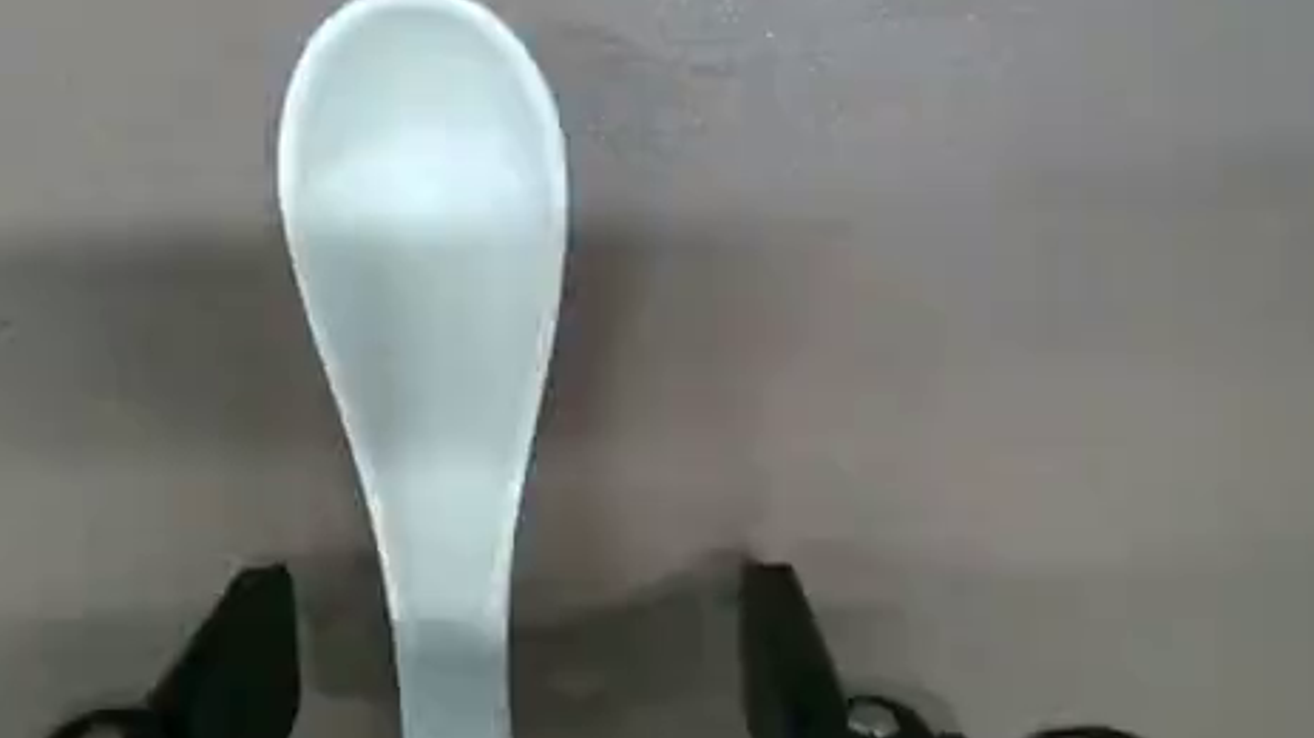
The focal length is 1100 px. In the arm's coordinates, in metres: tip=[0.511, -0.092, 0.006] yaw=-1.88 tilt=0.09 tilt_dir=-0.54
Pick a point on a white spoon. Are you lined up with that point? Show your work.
White spoon: pixel (427, 242)
Where the gripper would land: (525, 599)
Offset right in the picture ≈ -0.012 m
Offset up in the picture ≈ 0.052 m
Picture right, in the arm's axes = (cos(yaw), sin(yaw)) = (cos(-1.88), sin(-1.88)) = (-0.304, -0.953)
Picture up, in the arm's axes = (-sin(yaw), cos(yaw)) = (0.953, -0.304)
Move = offset right × picture right + offset up × picture up = -0.012 × (-0.304, -0.953) + 0.052 × (0.953, -0.304) = (0.053, -0.004) m
Target = tip + move = (0.511, -0.092) + (0.053, -0.004) = (0.564, -0.096) m
Distance to move = √(0.053² + (-0.004)²) = 0.053 m
Lined up (within 0.02 m)? 0.053 ≥ 0.02, so no
